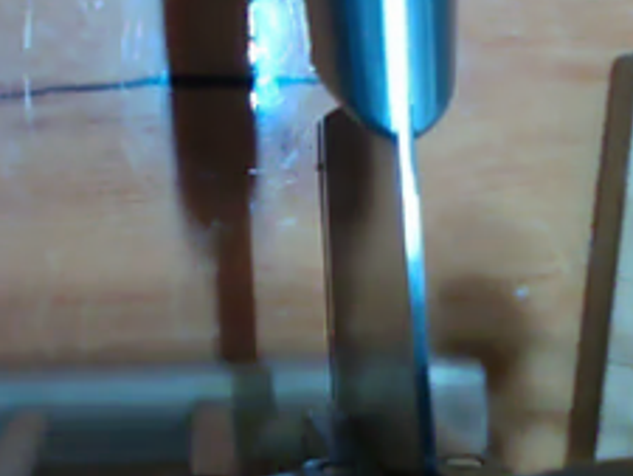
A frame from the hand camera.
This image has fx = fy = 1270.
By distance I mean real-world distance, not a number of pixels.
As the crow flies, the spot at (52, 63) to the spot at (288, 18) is 6 centimetres.
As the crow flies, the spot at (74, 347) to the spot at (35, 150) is 5 centimetres.
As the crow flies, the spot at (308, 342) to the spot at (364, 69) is 16 centimetres.
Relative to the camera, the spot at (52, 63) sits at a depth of 31 centimetres.
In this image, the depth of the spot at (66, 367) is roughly 31 centimetres.
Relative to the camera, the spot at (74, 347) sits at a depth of 31 centimetres.
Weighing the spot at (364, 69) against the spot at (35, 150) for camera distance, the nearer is the spot at (364, 69).
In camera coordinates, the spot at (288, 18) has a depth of 32 centimetres.
